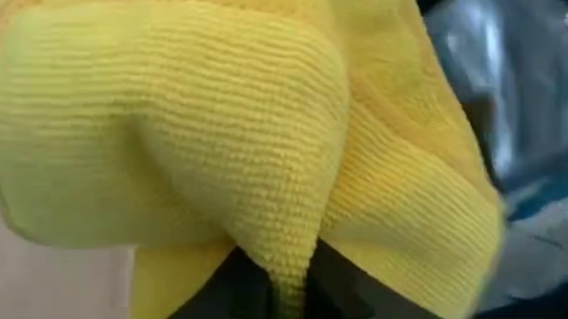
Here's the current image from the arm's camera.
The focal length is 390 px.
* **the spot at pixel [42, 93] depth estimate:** 8.2 cm
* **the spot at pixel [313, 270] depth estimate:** 7.7 cm
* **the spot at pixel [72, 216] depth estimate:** 9.3 cm
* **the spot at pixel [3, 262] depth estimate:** 35.5 cm
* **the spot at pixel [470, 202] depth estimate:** 10.5 cm
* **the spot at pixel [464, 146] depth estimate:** 10.9 cm
